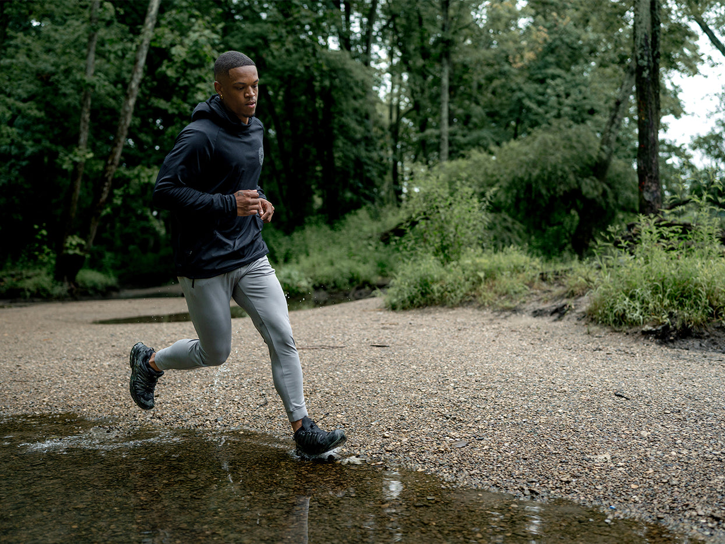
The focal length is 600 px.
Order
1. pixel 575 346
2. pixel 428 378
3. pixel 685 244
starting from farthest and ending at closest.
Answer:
pixel 685 244 → pixel 575 346 → pixel 428 378

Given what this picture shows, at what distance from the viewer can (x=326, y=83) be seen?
2096cm

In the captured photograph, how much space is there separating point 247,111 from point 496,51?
22.5 meters

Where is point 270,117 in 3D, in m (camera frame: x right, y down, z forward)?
(-4.00, -6.68, 25.97)

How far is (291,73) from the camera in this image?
2182cm

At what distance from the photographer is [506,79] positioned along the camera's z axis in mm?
25112

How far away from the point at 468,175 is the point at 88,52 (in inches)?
429

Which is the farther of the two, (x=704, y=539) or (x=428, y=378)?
(x=428, y=378)

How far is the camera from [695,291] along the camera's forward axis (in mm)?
6585

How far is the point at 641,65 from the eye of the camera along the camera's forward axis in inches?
413

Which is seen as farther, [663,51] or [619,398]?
[663,51]

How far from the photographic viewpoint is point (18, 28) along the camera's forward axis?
21550 millimetres

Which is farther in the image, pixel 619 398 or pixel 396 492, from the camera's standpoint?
pixel 619 398

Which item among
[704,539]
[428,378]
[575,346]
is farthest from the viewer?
[575,346]

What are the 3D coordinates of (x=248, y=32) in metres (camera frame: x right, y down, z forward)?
(-3.85, -8.09, 20.25)

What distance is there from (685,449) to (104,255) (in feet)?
76.9

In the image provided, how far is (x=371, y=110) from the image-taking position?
76.5ft

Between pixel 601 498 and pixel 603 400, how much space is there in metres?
1.55

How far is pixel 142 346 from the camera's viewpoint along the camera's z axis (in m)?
4.02

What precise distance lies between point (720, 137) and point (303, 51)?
41.8 ft

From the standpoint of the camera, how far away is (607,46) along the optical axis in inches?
685

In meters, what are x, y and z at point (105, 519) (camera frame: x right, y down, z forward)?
(-1.13, 1.08, 2.61)

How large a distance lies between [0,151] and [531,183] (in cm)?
1830
